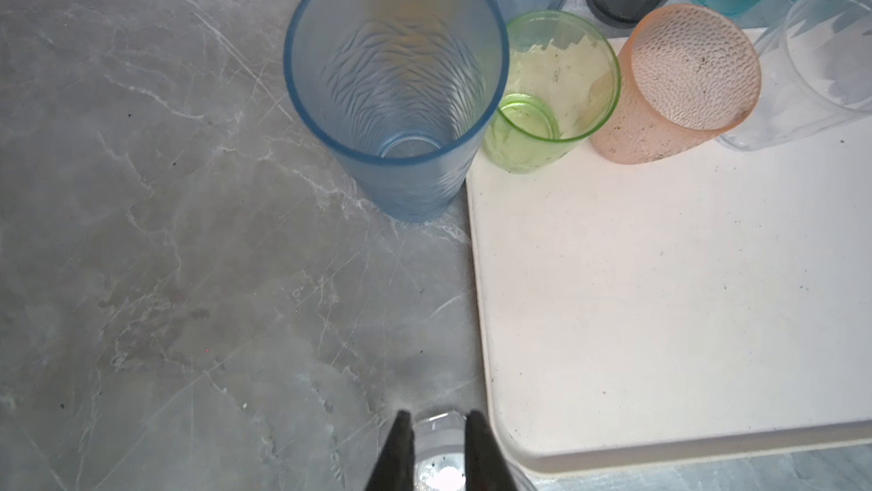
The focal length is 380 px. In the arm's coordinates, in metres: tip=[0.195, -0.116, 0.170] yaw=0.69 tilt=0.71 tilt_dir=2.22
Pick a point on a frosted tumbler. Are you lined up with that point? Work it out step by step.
Frosted tumbler: at (836, 17)
Spot straight below the gripper: (428, 363)
Gap right in the image ~ 0.247 m
Gap up in the image ~ 0.191 m
Image right, in the arm's axes = (cos(yaw), sin(yaw)) = (cos(0.69), sin(0.69)) = (0.771, 0.637)
Image up, in the arm's axes = (-sin(yaw), cos(yaw)) = (-0.637, 0.771)
Move = gap right * image right + gap up * image up = 0.247 * (0.771, 0.637) + 0.191 * (-0.637, 0.771) = (0.069, 0.305) m
New position = tip + move = (0.195, -0.116) + (0.069, 0.305) = (0.264, 0.189) m
Distance to move = sqrt(0.069**2 + 0.305**2) = 0.313 m
Lined up (within 0.02 m)? 0.313 >= 0.02, so no
